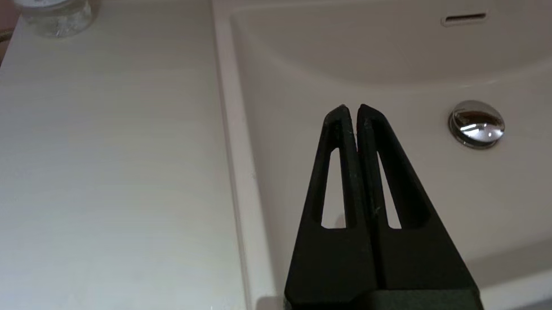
Is the drain plug near (476, 125)'s width bigger than 6 inches?
A) Yes B) No
B)
